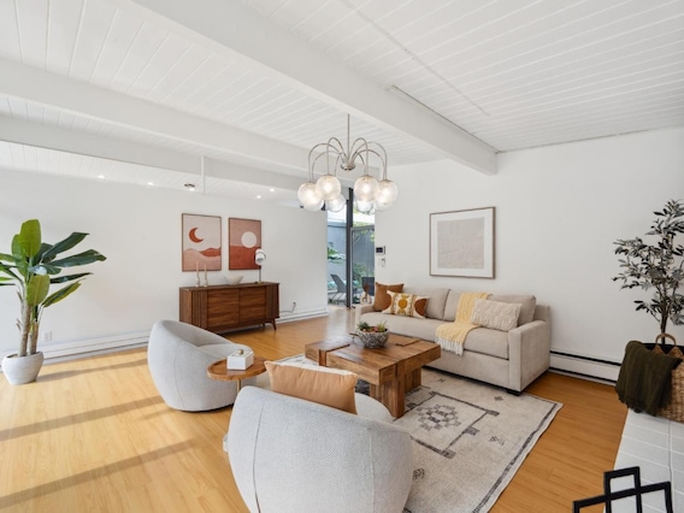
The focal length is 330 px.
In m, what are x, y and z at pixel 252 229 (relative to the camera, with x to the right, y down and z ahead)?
(-1.75, -0.53, 6.53)

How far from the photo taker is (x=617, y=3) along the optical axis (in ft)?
5.66

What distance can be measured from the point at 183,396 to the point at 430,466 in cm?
209

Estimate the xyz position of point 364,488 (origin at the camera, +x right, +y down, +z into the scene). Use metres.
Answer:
(0.10, 0.98, 1.41)

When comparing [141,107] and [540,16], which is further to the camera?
[141,107]

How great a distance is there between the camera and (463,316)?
414cm

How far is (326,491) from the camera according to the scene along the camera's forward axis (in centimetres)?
140

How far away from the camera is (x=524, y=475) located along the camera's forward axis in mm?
2097

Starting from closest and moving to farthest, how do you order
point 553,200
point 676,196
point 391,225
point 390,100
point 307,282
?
point 390,100, point 676,196, point 553,200, point 391,225, point 307,282

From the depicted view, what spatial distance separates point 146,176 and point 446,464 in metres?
5.18

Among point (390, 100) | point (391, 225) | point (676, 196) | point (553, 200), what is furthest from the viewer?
point (391, 225)

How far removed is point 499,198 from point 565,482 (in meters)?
3.30

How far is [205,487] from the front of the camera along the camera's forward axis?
6.65 ft

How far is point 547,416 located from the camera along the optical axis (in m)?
2.84

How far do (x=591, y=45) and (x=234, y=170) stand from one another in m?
4.42

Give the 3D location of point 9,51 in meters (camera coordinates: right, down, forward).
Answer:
(-2.24, -1.38, 2.26)

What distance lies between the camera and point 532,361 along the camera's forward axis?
11.3 ft

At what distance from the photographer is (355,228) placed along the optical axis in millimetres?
8300

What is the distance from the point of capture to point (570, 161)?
384 centimetres

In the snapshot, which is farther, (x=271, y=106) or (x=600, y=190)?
(x=600, y=190)

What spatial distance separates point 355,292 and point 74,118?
6333mm

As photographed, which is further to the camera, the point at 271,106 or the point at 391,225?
the point at 391,225

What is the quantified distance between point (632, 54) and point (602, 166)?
71.3 inches
